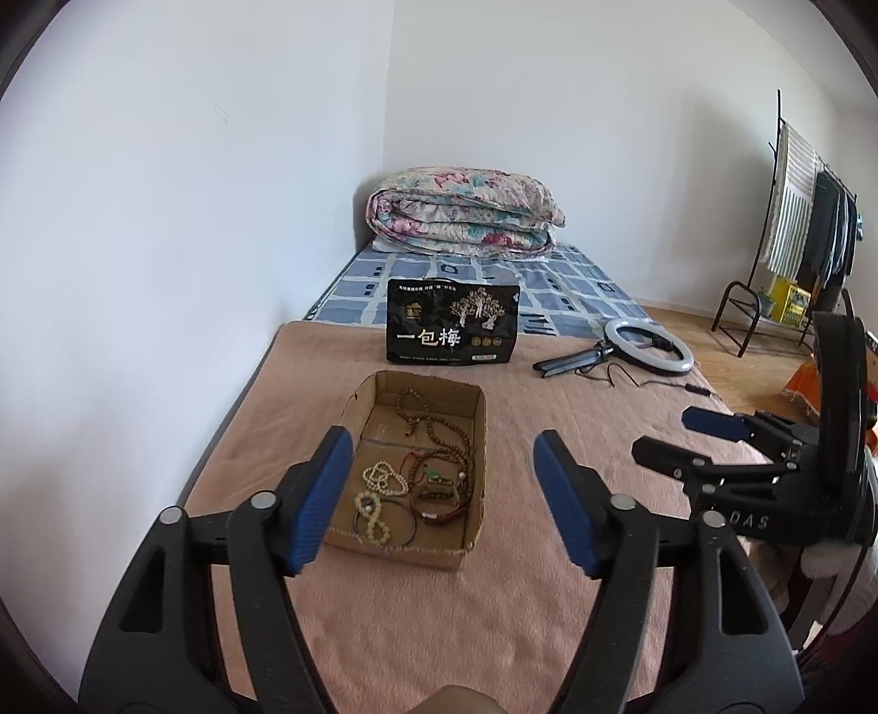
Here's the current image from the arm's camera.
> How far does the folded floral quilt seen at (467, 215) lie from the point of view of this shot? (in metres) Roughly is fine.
Roughly 1.16 m.
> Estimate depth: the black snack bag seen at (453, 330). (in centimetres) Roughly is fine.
59 cm.
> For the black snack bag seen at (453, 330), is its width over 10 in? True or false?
false
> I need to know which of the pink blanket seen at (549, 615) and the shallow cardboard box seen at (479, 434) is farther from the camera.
The shallow cardboard box is more distant.
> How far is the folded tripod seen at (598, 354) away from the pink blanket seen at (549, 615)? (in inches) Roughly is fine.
Straight line: 21 in.
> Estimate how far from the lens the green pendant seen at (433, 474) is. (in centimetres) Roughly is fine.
I'd say 40 cm.
